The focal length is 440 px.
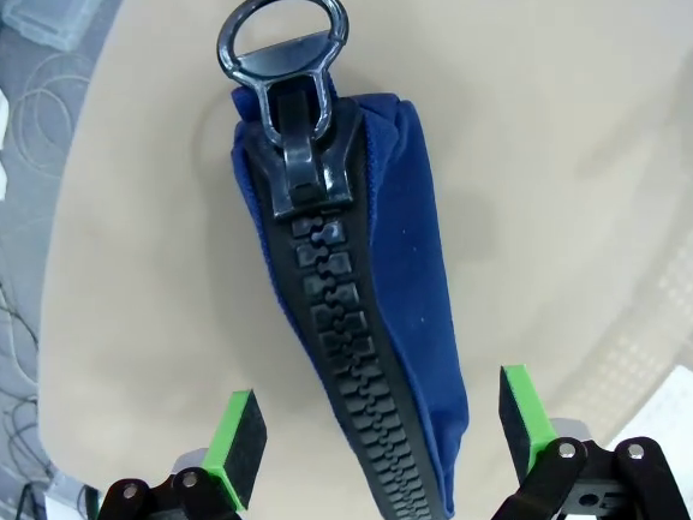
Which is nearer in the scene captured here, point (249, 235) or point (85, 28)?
point (249, 235)

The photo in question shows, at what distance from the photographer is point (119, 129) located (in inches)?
7.13

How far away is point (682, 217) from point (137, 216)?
1.026 ft

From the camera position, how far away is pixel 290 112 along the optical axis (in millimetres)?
109

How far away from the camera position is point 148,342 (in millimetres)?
230

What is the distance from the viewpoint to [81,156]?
0.604ft

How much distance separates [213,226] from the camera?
20.4cm

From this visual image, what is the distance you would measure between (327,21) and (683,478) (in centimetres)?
56.5

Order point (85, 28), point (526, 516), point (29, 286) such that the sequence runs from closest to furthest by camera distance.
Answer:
point (526, 516) < point (85, 28) < point (29, 286)

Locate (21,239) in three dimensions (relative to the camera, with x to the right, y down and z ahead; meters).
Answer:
(-1.009, -0.066, 1.088)

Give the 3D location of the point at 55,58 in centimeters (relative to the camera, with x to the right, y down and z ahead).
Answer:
(-78.5, -54.8, 90.4)

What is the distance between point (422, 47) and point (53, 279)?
0.23m

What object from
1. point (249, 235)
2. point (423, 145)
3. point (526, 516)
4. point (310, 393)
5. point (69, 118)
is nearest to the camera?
point (526, 516)

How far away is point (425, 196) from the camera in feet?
0.58

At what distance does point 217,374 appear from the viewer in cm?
24.1

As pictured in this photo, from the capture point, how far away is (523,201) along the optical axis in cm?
20.6

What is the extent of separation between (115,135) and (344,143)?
0.439 ft

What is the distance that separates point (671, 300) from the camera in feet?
0.78

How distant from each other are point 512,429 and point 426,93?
5.63 inches

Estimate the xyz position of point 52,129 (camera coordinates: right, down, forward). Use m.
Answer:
(-0.816, -0.366, 0.981)

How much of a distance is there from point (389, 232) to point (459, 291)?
70 mm

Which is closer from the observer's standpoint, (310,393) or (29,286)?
(310,393)
